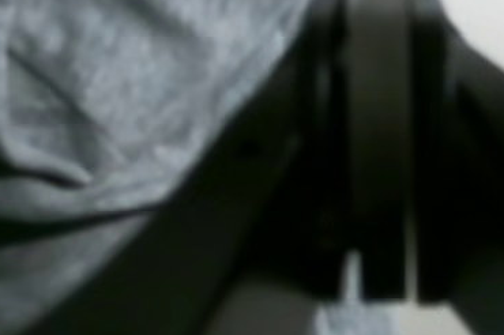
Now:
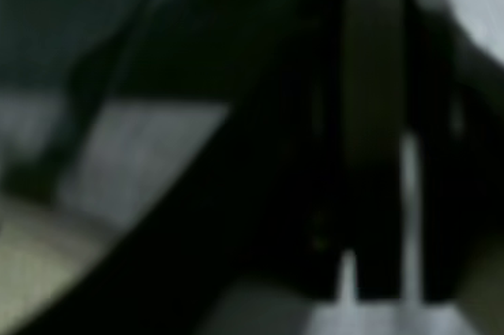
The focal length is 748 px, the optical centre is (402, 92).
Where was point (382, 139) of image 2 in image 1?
moved
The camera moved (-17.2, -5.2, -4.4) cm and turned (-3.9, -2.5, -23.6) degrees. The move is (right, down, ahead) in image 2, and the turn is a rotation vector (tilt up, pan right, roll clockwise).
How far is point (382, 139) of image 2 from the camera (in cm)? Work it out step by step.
In image 1: it moved, so can't triangulate
Depth by eye ~ 9.5 cm
